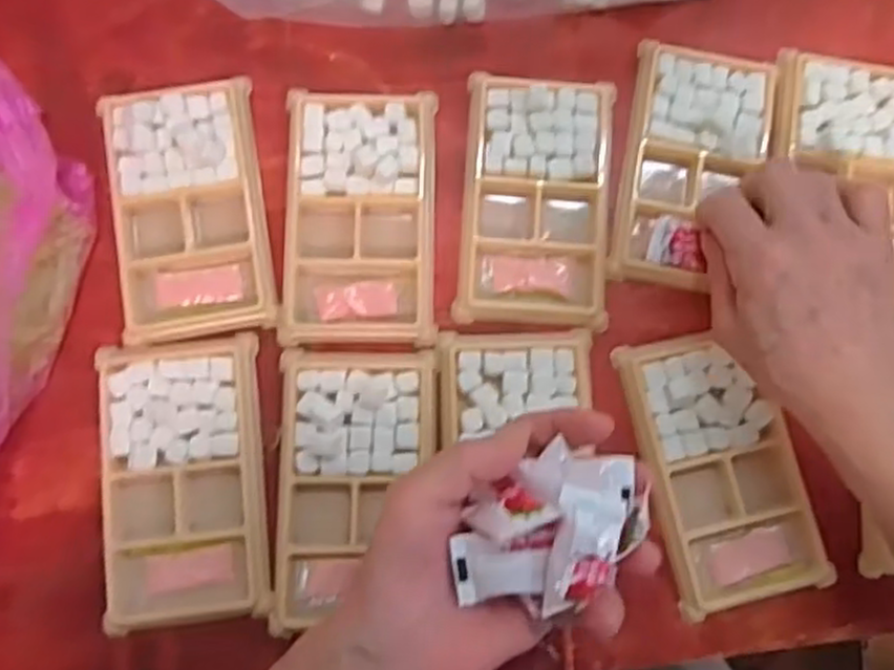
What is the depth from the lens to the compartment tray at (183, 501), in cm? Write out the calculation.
Edge pixels: (172, 345), (189, 623)
True span across the view ~ 13.9 cm
Apparent span = sqrt((189 - 172)**2 + (623 - 345)**2) = 279 px
Focal length ~ 800 px
Distance = focal length * true span / apparent span = 800 * 13.9 / 279 = 39.9 cm
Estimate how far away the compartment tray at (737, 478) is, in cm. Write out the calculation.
Edge pixels: (690, 335), (762, 599)
True span across the view ~ 14.0 cm
Apparent span = sqrt((762 - 690)**2 + (599 - 335)**2) = 274 px
Distance = focal length * true span / apparent span = 800 * 14.0 / 274 = 40.9 cm
